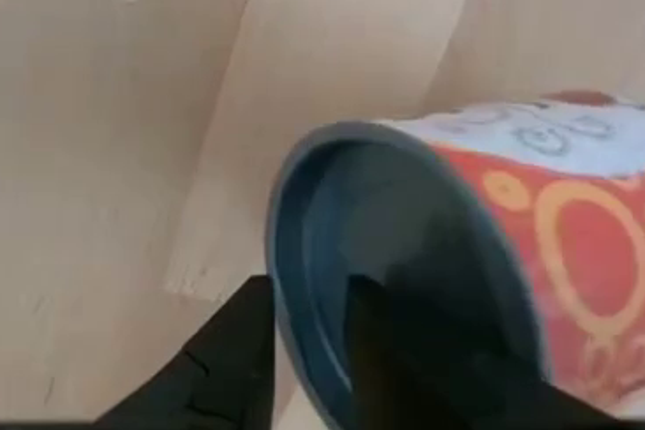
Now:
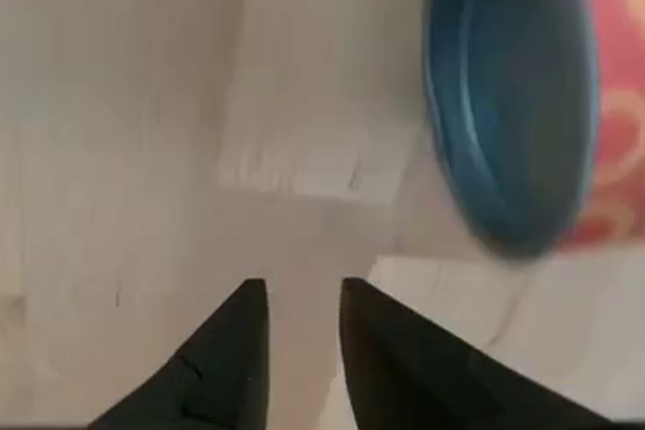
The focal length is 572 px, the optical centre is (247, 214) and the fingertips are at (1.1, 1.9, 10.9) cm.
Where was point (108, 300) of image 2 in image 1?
[39, 383]
